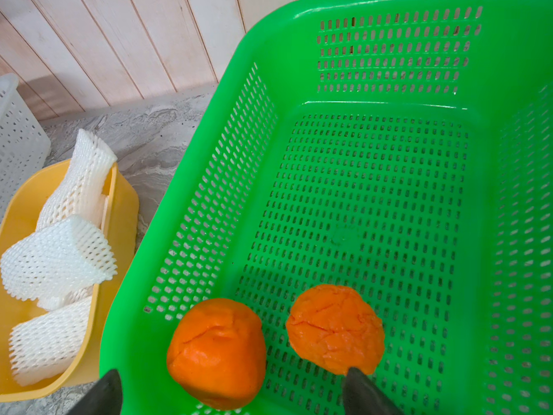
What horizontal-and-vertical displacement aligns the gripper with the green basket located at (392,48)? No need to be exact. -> right: 14 centimeters; up: 11 centimeters
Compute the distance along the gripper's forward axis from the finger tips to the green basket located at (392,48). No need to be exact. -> 24 centimeters
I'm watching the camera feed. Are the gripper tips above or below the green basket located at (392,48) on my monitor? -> below
